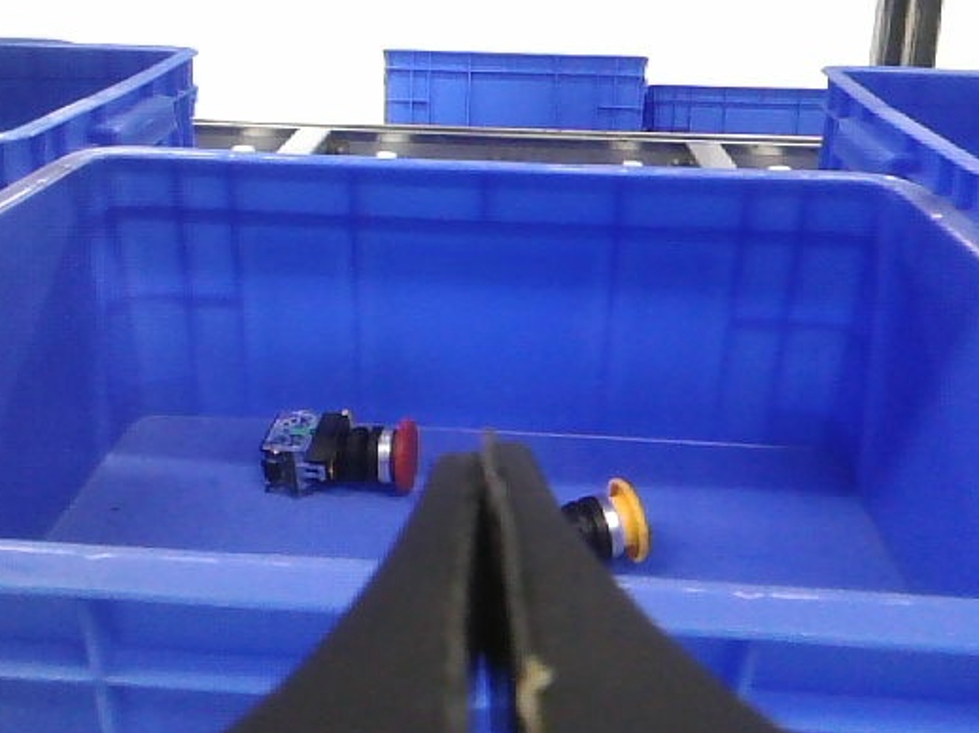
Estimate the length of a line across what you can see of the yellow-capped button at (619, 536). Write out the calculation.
Physical span: about 3.4 cm
Edge pixels: (597, 496), (633, 562)
Span in pixels = sqrt((633 - 597)^2 + (562 - 496)^2) = 75 px
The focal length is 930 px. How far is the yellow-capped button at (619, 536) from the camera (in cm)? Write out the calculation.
Distance = focal length * physical span / span in pixels = 930 * 3.4 / 75 = 42.2 cm
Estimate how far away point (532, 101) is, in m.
1.524
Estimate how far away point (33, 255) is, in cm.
42.8
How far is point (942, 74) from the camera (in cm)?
77.3
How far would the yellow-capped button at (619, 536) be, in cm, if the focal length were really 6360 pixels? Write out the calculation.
Distance = focal length * physical span / span in pixels = 6360 * 3.4 / 75 = 288.3 cm
